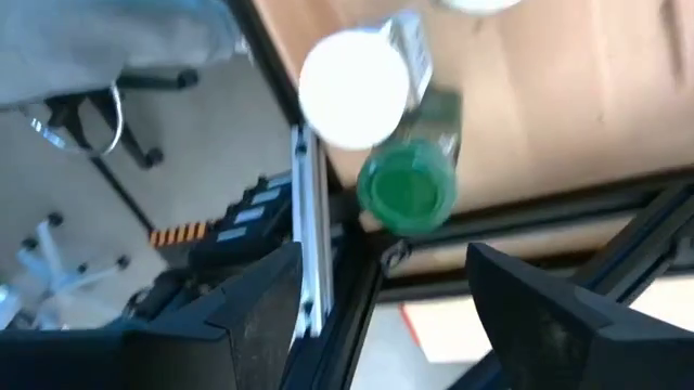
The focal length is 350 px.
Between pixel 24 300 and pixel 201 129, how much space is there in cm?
171.2

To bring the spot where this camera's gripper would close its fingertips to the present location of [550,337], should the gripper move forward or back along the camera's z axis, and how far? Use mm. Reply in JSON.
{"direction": "back", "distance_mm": 41}

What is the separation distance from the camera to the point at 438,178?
15.4cm

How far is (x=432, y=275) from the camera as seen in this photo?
1.045 ft

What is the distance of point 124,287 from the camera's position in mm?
1815

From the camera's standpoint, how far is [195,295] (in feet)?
1.267

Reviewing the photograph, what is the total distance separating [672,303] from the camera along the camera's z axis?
0.264 m

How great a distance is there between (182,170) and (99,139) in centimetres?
30.7

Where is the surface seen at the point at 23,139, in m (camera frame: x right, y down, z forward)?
(-1.351, -0.231, 1.421)

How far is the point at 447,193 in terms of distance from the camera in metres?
0.156

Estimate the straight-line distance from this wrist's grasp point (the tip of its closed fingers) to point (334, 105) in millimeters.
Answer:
67

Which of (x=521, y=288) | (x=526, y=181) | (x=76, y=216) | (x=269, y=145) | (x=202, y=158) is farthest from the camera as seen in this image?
(x=76, y=216)

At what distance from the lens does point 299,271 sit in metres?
0.099

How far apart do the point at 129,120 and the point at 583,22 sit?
1412 mm

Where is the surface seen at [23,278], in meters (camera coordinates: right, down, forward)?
(-1.786, 0.450, 1.880)

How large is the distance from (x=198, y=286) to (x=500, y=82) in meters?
0.360

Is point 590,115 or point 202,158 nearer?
point 590,115

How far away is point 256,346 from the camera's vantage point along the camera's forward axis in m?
0.069

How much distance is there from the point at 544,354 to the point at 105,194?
1773mm

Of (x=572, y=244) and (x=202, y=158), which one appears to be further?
(x=202, y=158)

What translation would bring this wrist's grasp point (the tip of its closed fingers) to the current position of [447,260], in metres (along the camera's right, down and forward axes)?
(0.071, 0.038, 0.196)

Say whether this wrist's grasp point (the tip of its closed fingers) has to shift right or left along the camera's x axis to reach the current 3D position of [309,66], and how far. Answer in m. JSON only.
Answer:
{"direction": "left", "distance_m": 0.028}

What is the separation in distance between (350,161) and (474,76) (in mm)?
110

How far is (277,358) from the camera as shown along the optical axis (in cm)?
8.3

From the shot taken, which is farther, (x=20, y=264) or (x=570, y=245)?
(x=20, y=264)

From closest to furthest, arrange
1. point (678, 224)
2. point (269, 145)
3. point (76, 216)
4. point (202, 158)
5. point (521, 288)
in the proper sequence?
point (521, 288)
point (678, 224)
point (269, 145)
point (202, 158)
point (76, 216)

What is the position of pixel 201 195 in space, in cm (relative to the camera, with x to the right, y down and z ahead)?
(-58.7, 0.0, 134.7)
